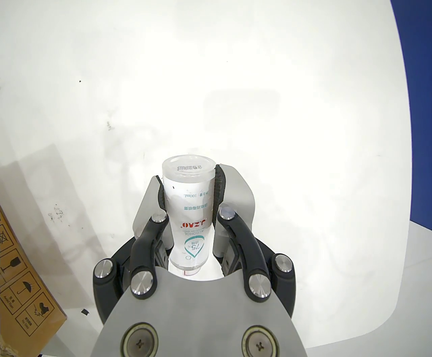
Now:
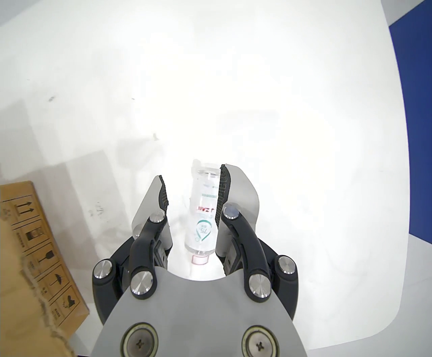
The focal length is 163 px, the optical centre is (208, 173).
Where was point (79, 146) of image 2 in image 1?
[29, 142]
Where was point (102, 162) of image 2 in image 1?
[55, 159]
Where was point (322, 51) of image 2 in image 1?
[307, 14]
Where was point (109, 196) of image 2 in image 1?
[68, 198]
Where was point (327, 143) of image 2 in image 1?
[315, 126]
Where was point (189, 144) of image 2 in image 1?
[151, 134]
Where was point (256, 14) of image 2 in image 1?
out of view
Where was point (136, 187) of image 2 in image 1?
[96, 186]
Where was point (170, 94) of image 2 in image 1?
[124, 73]
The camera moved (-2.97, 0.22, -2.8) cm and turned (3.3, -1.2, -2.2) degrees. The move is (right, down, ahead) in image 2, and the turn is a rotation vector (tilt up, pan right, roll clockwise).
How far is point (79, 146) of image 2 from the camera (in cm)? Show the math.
Same point in image 1: (29, 142)
Lens distortion: too large to triangulate
Depth by eye ≈ 20.9 cm
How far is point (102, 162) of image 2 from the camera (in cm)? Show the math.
Same point in image 1: (55, 159)
Lens distortion: too large to triangulate
Depth by eye ≈ 20.9 cm
